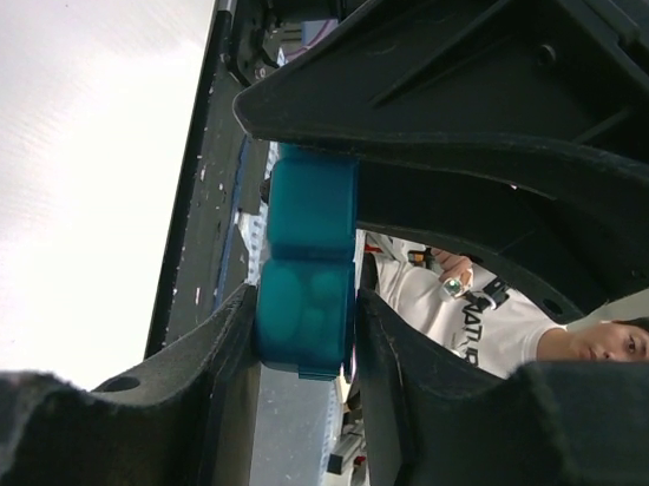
Operator: In terms of distance from the camera, by what margin does pixel column 419, row 300 exceed pixel column 82, row 261? Give it in mm. Number only.
Robot: 938
Operator: is pixel column 564, row 99 further away than 70 millimetres from cam
Robot: Yep.
Operator: What's the distance to pixel column 387, row 484 from the camera position? Give it in mm. Number only.
Robot: 88
Operator: Given pixel column 256, row 283 and pixel column 551, row 383, return the one closer to the camera.
Robot: pixel column 551, row 383
Operator: please estimate depth for pixel column 289, row 295
Give it in mm. Number only.
Robot: 119
Operator: I'd like to know the distance between pixel column 387, row 484 and pixel column 82, row 261. Give it in mm. Number only.
Robot: 213
Operator: Calculate the distance from pixel column 551, row 383 to pixel column 564, row 99. Give it in mm. Number only.
Robot: 101
